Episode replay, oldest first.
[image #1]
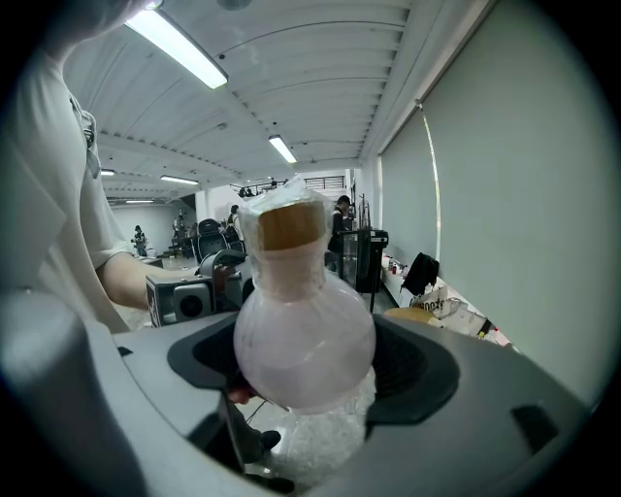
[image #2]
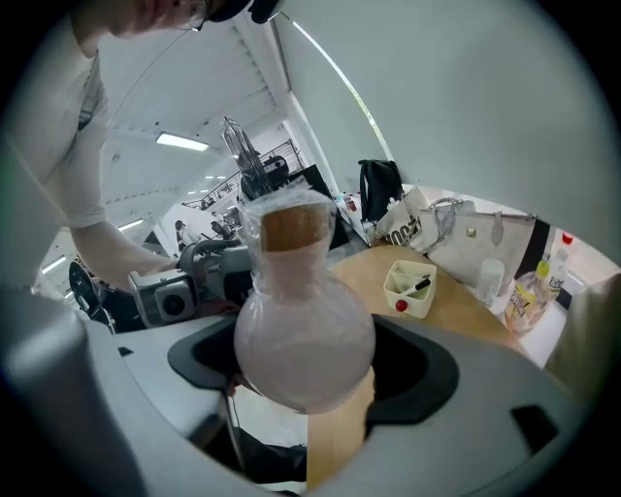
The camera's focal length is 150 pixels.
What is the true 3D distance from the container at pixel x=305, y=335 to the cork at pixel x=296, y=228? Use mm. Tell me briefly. Around 55 mm, point to point.
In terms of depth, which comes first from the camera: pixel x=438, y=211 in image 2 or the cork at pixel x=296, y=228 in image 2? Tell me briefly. Should be the cork at pixel x=296, y=228 in image 2.
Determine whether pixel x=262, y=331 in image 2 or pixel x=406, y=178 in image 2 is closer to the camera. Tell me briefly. Pixel x=262, y=331 in image 2 is nearer.
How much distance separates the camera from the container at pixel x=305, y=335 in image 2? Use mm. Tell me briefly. Depth: 70 mm.
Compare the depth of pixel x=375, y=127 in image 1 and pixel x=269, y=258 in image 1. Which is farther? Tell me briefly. Pixel x=375, y=127 in image 1.
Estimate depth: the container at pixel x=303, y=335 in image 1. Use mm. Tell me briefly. Depth: 67 mm.
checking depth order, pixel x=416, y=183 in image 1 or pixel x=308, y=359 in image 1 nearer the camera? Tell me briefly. Pixel x=308, y=359 in image 1, it seems.
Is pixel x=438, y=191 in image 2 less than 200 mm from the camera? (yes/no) no
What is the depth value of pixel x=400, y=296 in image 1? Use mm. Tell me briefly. 1832 mm from the camera.
